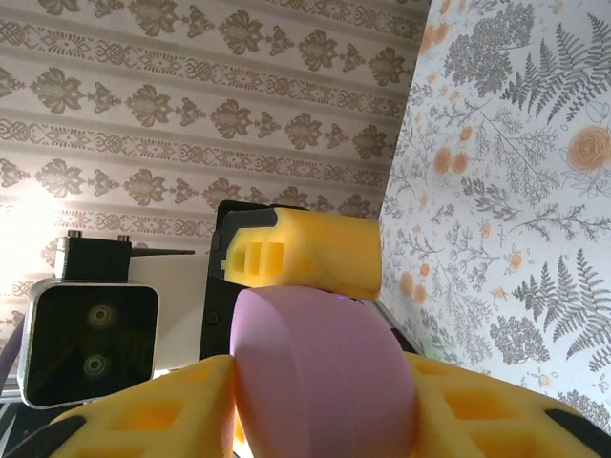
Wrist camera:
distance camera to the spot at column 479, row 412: 70 mm.
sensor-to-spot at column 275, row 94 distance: 666 mm.
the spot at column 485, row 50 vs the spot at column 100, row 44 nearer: The spot at column 485, row 50.
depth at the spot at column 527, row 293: 388 mm.
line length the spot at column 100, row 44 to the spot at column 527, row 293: 684 mm.
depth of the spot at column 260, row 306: 88 mm.
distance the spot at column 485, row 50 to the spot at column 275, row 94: 345 mm.
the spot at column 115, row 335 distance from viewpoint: 145 mm.
